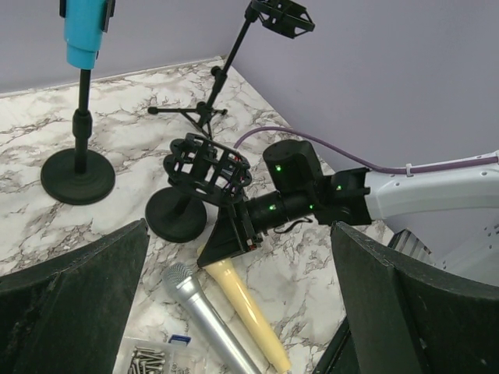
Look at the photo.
Turn the photo upside down with a half-turn. Is the blue microphone at (87, 17) then to the left or right of the cream microphone at (222, 270)? Return JSON. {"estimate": "right"}
Turned a quarter turn counterclockwise, would the blue microphone at (87, 17) sit above the cream microphone at (222, 270) in the picture? Return JSON. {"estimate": "no"}
If you ran a tape measure from the lens to each object, which of the cream microphone at (222, 270) or the blue microphone at (87, 17) would give the smaller reading? Return JSON. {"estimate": "the blue microphone"}
Were both items moved onto the same ray from the camera without changing their distances, which would be the occluded one, the grey microphone at (182, 284) or the blue microphone at (87, 17)? Return JSON. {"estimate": "the grey microphone"}
Taking image rows numbered from the bottom, is the row of the grey microphone at (182, 284) minus the row of the blue microphone at (87, 17) negative or positive? Return JSON. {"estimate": "negative"}
